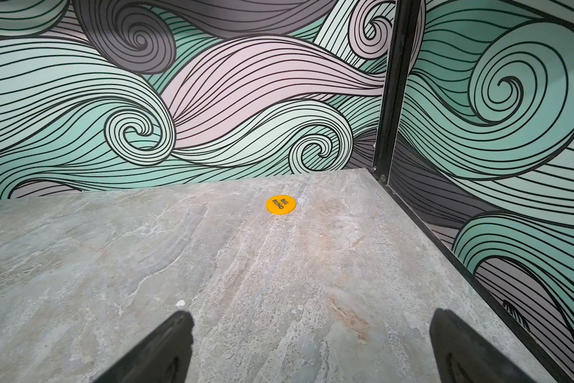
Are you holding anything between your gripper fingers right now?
No, they're empty.
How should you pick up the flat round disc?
Grip it gently by its edges, since it is thin and lies flat on the surface.
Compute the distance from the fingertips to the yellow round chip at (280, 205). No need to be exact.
Roughly 31 cm.
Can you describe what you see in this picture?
A small round yellow-orange disc with dark print lies on a grey stone-look surface, with swirling wave-patterned panels behind it and the dark tips of my gripper at the bottom.
